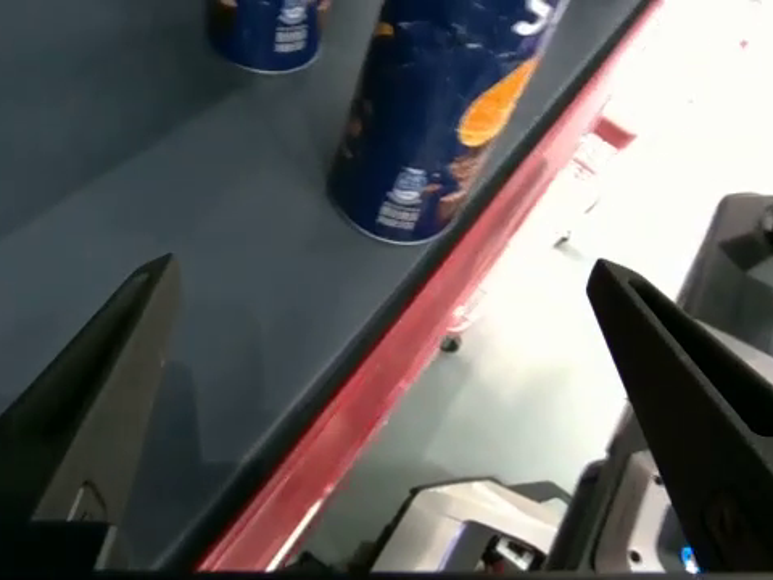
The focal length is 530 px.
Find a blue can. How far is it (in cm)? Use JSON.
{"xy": [454, 50], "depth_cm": 16.3}
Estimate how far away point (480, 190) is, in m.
0.269
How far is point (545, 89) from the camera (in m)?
0.319
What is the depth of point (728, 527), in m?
0.081
